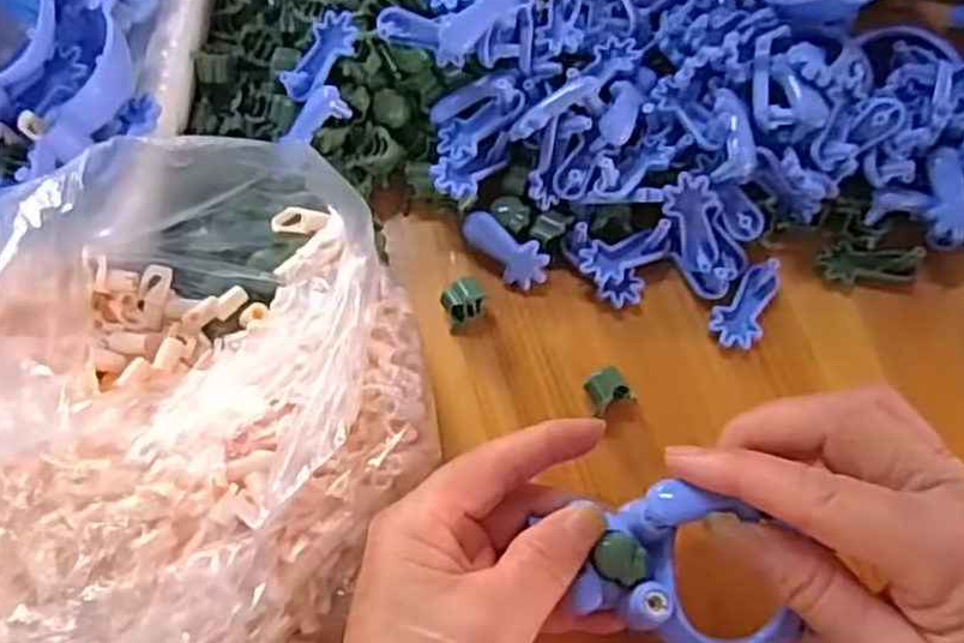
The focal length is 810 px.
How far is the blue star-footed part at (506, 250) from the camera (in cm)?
33.5
